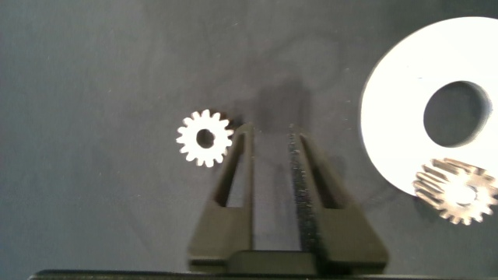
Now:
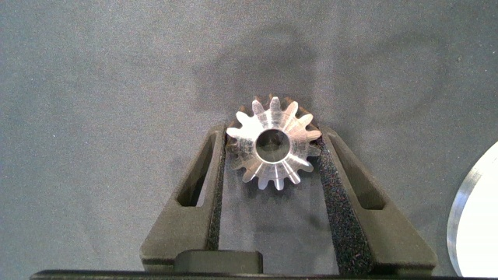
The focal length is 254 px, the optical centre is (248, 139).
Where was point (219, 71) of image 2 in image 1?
[178, 101]
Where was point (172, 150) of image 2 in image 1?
[168, 158]
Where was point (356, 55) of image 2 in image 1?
[254, 62]
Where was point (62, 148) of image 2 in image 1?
[105, 180]
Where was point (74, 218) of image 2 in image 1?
[124, 224]
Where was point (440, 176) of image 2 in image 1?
[344, 116]
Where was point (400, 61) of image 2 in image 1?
[281, 55]
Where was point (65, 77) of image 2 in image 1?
[95, 136]
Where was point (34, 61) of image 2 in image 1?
[77, 133]
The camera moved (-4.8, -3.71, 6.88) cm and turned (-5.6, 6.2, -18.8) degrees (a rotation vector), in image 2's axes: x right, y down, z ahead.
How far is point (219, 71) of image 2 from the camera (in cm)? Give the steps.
Match in image 1: (178, 101)
Lens distortion: small
With the camera's turn undone = (178, 101) rotated by (5.6, -6.2, 18.8) degrees = (167, 47)
Parallax in x = 167 - 219 = -52 px
Pixels from centre = 167 - 248 = -81 px
Depth = (focal length * move right - pixels from centre * move ahead) / parallax = (254 * (-4.8) - (-81) * 6.88) / (-52) = (-1219.2 - (-557.28)) / (-52) = -661.92 / (-52) = 12.7 cm
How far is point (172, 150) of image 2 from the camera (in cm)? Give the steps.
Match in image 1: (168, 158)
Lens distortion: small
With the camera's turn undone = (168, 158) rotated by (5.6, -6.2, 18.8) degrees = (139, 101)
Parallax in y = 101 - 150 = -49 px
Pixels from centre = 101 - 139 = -38 px
Depth = (focal length * move down - pixels from centre * move ahead) / parallax = (254 * (-3.71) - (-38) * 6.88) / (-49) = (-942.34 - (-261.44)) / (-49) = -680.9 / (-49) = 13.9 cm
